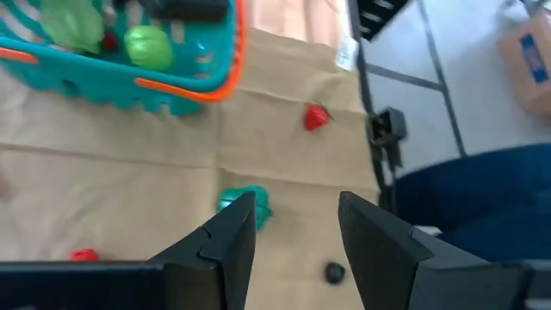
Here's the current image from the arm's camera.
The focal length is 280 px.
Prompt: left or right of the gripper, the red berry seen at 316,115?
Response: right

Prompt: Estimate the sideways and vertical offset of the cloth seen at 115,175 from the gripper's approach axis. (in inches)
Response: 6.8 inches left, 2.2 inches down

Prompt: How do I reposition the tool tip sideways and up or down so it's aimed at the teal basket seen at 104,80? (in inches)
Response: 6.2 inches left, 1.4 inches up

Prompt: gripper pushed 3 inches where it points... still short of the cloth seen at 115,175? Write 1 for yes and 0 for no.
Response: 1

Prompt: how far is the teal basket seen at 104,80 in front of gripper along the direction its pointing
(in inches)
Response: 5.7 inches

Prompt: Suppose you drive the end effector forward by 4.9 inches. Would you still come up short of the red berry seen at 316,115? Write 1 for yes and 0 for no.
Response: 1

